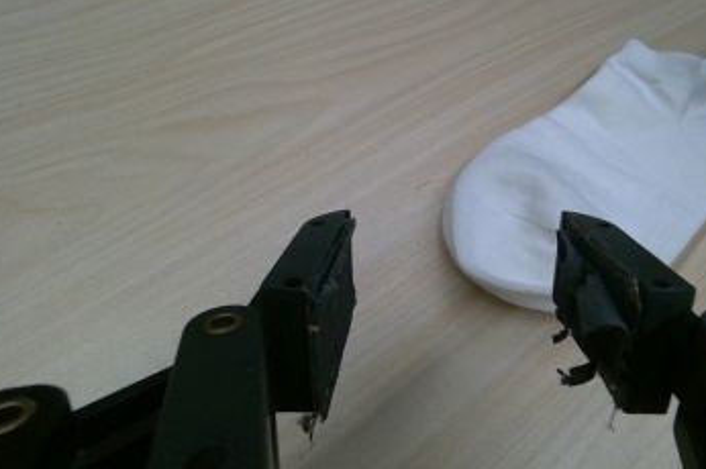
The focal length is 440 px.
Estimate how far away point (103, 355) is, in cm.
12.8
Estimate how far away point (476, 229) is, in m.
0.154
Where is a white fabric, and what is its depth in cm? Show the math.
Location: (635, 158)
Edges: (556, 108), (670, 262)
Span in pixels = √((670 − 556)² + (262 − 108)²) = 192 px
Actual span ≈ 8.2 cm
Distance from the camera = focal length × actual span / span in pixels = 440 × 8.2 / 192 = 18.8 cm
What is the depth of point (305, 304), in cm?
7.0
